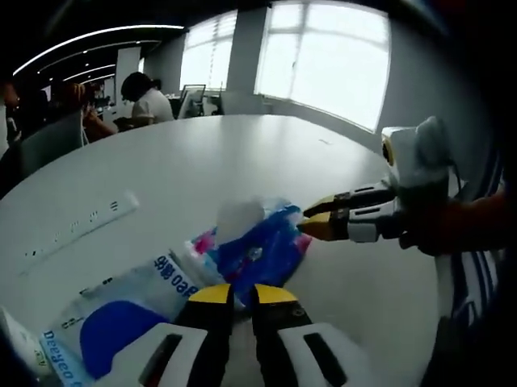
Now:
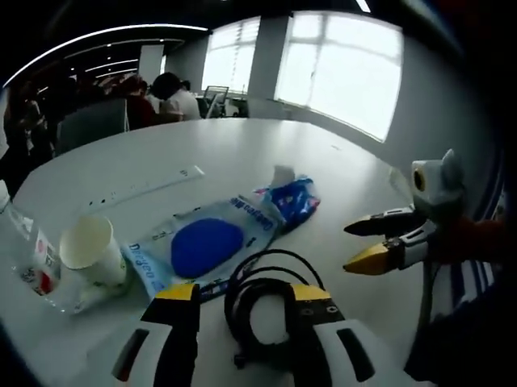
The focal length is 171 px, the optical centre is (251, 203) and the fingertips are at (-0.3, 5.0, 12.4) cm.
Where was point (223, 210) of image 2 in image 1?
[143, 283]
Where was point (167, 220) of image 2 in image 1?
[74, 300]
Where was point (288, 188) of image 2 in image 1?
[253, 234]
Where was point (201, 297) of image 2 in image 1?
out of view
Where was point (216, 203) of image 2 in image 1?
[135, 269]
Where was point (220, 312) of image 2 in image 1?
out of view
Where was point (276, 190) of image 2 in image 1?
[227, 247]
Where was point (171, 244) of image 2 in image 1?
[80, 336]
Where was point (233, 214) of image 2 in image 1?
[157, 292]
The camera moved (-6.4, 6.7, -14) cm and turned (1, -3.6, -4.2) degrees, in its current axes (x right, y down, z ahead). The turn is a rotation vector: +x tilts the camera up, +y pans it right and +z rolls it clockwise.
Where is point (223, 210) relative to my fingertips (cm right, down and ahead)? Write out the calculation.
In image 1: (143, 283)
Lens distortion: too large to triangulate
Estimated depth ≈ 28.4 cm
Right of the camera ≈ -4.8 cm
Down from the camera ≈ 1.2 cm
Offset = (right, down, depth) − fingertips = (-4.8, 1.2, 28.4) − (-0.3, 5.0, 12.4) = (-4.5, -3.8, 16.0) cm
If I closed now, would that point be between the fingertips? no
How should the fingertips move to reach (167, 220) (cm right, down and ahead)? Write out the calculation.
In image 1: (74, 300)
Lens distortion: too large to triangulate
Estimated depth ≈ 25.2 cm
Right of the camera ≈ -13.6 cm
Down from the camera ≈ 2.7 cm
Offset = (right, down, depth) − fingertips = (-13.6, 2.7, 25.2) − (-0.3, 5.0, 12.4) = (-13.3, -2.3, 12.8) cm
If I closed now, would that point be between the fingertips? no
